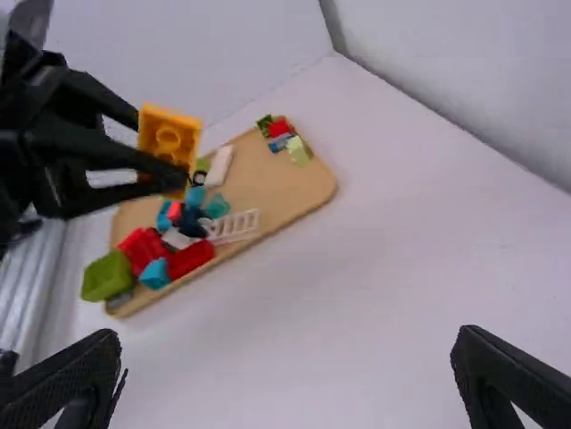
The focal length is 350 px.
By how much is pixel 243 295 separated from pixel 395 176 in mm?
249

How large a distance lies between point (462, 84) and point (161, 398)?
53.4 centimetres

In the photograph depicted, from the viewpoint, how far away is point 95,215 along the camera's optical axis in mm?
715

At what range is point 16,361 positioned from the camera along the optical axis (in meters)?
0.47

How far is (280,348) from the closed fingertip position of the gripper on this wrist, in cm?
29.1

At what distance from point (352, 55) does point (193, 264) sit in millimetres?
563

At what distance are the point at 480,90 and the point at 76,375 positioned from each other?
497 mm

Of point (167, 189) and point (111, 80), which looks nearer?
point (167, 189)

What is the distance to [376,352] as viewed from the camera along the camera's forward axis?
0.33 metres

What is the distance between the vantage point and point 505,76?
381mm

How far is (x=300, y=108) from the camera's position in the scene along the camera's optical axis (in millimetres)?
665

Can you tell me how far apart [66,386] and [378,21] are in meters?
0.65

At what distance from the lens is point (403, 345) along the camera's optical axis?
321 mm

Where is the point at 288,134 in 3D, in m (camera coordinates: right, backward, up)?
(0.003, -0.585, 0.140)

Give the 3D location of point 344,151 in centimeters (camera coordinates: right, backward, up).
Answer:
(8.8, -53.2, 10.2)

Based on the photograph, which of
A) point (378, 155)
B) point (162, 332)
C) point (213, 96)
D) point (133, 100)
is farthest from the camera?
point (213, 96)

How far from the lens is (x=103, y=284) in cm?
48.4

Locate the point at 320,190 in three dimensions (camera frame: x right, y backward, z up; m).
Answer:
(0.048, -0.493, 0.039)

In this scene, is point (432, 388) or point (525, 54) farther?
point (525, 54)

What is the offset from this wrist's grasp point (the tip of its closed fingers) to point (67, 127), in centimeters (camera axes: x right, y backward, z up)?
(-12.2, -9.7, 8.5)

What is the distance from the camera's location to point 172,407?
37.4 cm

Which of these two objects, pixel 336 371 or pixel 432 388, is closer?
pixel 432 388

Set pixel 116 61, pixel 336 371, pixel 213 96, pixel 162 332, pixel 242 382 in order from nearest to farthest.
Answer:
1. pixel 336 371
2. pixel 242 382
3. pixel 162 332
4. pixel 116 61
5. pixel 213 96

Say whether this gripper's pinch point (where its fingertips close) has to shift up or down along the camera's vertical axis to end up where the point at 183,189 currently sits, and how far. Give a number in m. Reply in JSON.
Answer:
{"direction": "up", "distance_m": 0.054}

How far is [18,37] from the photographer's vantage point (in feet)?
0.55

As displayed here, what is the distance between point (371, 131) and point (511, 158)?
192mm

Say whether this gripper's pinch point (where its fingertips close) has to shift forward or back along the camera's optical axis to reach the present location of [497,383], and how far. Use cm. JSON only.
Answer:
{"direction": "back", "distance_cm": 1.9}
